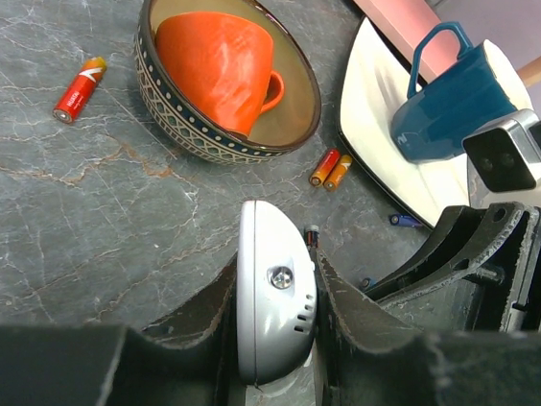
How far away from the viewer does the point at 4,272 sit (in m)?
0.158

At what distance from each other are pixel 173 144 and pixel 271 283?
168 millimetres

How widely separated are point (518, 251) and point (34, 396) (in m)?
0.195

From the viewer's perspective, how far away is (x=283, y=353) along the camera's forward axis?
8.2 centimetres

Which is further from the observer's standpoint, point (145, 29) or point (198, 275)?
point (198, 275)

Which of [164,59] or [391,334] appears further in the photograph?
[164,59]

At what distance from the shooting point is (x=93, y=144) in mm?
202

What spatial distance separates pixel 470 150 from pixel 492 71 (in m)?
0.118

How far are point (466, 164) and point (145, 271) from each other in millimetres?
422

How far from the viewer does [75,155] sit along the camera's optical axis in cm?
19.4

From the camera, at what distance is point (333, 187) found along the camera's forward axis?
0.984 ft

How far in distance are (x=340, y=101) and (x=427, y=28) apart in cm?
30.6

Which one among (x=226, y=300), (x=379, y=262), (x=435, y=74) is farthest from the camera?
(x=435, y=74)

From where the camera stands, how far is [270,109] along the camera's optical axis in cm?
24.6

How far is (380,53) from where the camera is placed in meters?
0.432

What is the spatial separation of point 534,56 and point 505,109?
450 millimetres

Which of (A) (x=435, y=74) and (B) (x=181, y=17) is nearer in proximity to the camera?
(B) (x=181, y=17)

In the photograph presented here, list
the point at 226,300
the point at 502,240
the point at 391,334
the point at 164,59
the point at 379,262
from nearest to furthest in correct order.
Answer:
the point at 391,334 < the point at 226,300 < the point at 502,240 < the point at 164,59 < the point at 379,262

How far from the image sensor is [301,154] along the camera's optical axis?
30.3cm

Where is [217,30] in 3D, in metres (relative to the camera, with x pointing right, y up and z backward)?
(-0.026, 0.085, -0.188)

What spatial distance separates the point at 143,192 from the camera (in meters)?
0.208

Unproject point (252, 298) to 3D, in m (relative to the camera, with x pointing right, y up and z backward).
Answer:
(-0.004, -0.021, -0.082)

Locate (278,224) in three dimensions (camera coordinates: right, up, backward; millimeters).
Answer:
(2, -5, -93)
